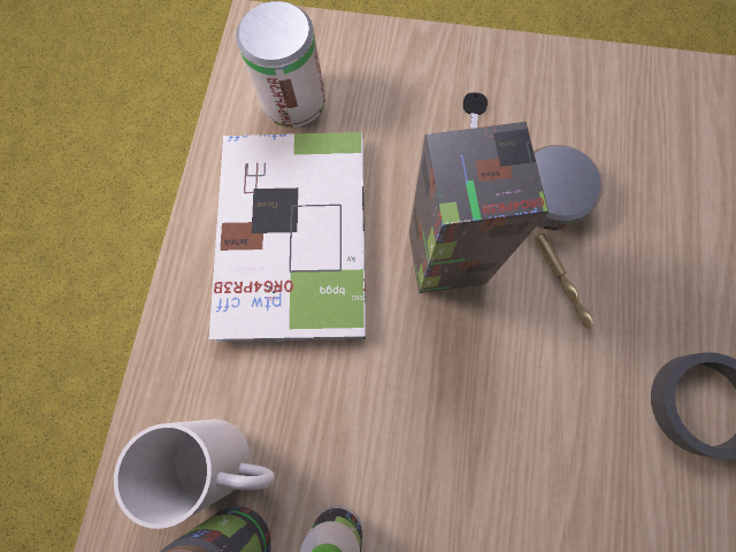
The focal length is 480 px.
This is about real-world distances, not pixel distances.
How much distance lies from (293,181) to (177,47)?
4.957 ft

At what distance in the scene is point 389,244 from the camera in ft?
1.665

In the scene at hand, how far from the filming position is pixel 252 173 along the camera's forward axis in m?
0.510

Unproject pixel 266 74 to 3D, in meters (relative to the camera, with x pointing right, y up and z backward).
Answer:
(-0.097, 0.193, -0.456)

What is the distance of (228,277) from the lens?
1.577 ft

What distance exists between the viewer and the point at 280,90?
478mm

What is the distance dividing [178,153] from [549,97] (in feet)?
4.427

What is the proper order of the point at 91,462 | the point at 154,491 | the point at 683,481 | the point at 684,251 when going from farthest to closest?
the point at 91,462 → the point at 684,251 → the point at 683,481 → the point at 154,491

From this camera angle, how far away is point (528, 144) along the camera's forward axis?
32.0cm

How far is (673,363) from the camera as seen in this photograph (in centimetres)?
45.3

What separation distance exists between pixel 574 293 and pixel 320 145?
12.03 inches

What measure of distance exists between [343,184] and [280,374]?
0.206 meters

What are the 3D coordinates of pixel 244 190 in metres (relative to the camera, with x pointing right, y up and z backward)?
(-0.131, 0.091, -0.505)

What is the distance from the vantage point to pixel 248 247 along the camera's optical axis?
488 mm

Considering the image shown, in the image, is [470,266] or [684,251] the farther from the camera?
[684,251]

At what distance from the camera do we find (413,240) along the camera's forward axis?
0.478m

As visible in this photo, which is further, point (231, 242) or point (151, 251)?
point (151, 251)

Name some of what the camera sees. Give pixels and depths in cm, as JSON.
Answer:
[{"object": "can", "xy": [567, 185], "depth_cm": 48.2}, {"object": "box", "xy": [473, 204], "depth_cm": 31.0}, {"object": "mug", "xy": [178, 470], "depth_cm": 45.0}]
